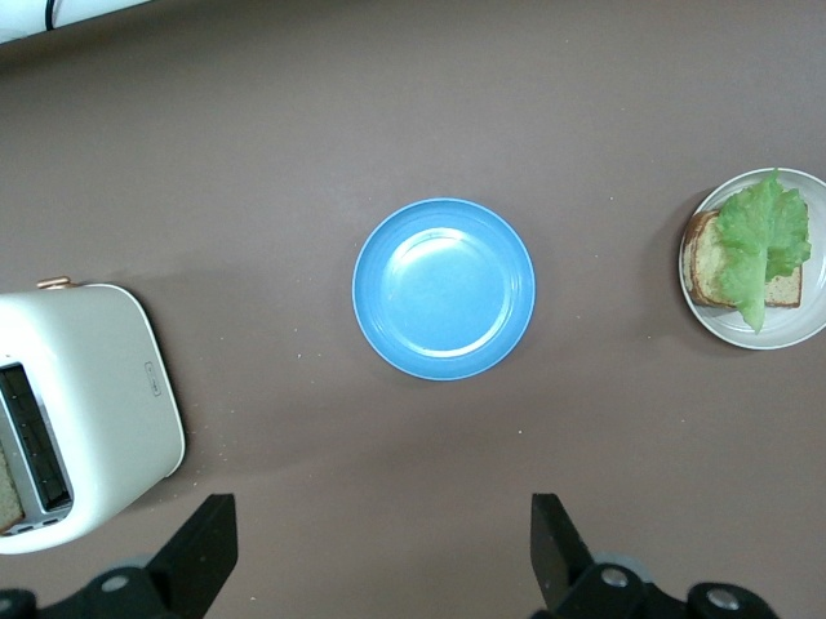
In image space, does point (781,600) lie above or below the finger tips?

Below

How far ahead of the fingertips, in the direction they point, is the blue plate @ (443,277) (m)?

Approx. 0.399 m

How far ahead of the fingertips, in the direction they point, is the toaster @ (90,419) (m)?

Approx. 0.258 m

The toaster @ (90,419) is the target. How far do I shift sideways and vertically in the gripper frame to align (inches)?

Left 10.6 in, down 2.0 in

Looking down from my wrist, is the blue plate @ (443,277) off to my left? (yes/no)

No

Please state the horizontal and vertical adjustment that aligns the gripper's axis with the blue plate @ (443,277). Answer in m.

Right 0.039 m, up 0.069 m

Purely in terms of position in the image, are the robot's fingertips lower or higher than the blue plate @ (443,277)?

Lower

